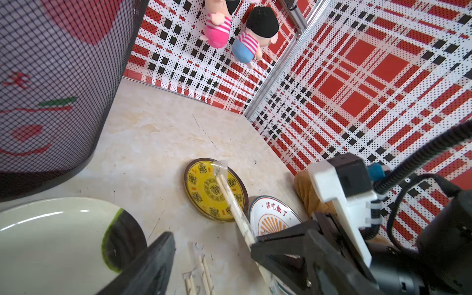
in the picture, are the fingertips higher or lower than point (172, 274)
higher
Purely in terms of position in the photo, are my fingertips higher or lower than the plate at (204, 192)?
lower
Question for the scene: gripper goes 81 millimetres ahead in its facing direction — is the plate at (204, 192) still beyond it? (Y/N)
Y
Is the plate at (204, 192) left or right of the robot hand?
left
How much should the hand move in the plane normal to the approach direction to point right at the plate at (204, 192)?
left by 69 millimetres, down by 140 millimetres
